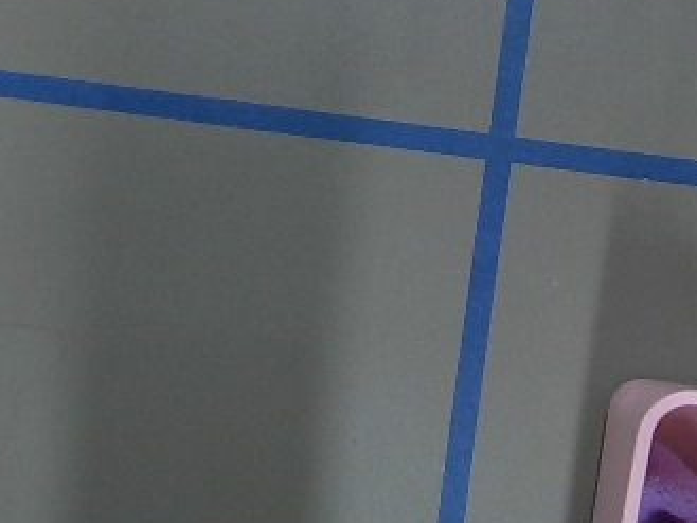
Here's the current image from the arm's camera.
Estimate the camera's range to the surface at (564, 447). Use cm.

I'd estimate 36.9 centimeters.

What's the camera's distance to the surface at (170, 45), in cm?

The surface at (170, 45) sits about 38.3 centimeters away.

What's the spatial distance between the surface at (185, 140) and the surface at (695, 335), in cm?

20.9 centimeters or so.

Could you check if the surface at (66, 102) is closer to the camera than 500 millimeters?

Yes.

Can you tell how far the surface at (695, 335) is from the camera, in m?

The depth is 0.363 meters.

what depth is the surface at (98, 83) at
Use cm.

That's 38.6 centimeters.

